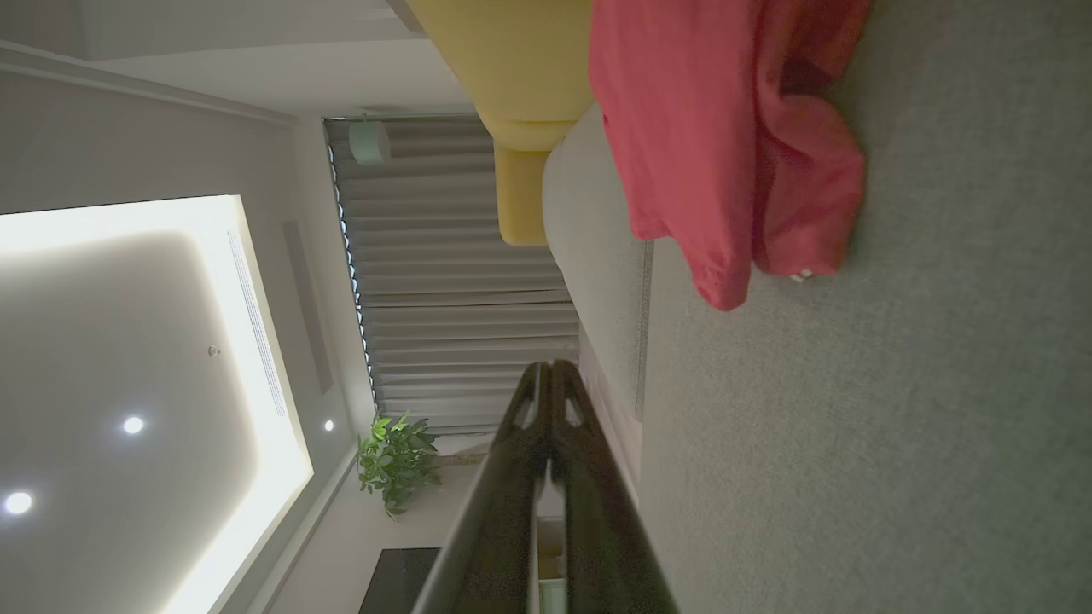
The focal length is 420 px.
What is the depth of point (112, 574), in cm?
189.5
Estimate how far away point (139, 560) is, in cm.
204.3
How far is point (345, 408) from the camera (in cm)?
405.1
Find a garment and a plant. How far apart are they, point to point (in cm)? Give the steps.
Garment: at (734, 147), depth ≈ 14.4 cm
Plant: at (396, 453), depth ≈ 330.5 cm
Difference in the image plane ≈ 157.5 cm
Depth difference = 330.5 − 14.4 = 316.1 cm
Distance = √(difference in the image plane² + depth difference²) = √(157.5² + 316.1²) = 353.2 cm
